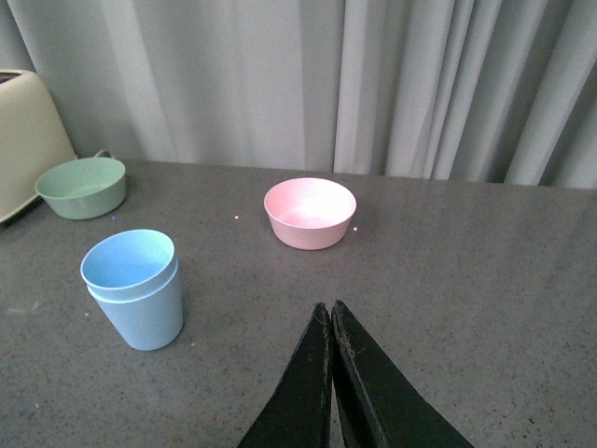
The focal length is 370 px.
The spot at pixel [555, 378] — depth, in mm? Maybe 338 millimetres.
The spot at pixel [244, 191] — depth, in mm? Maybe 598 millimetres.
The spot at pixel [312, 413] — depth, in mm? Maybe 62 millimetres.
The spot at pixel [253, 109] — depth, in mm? Maybe 611 millimetres.
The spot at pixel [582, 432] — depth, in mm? Maybe 300 millimetres.
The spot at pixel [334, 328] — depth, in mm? Maybe 87 millimetres.
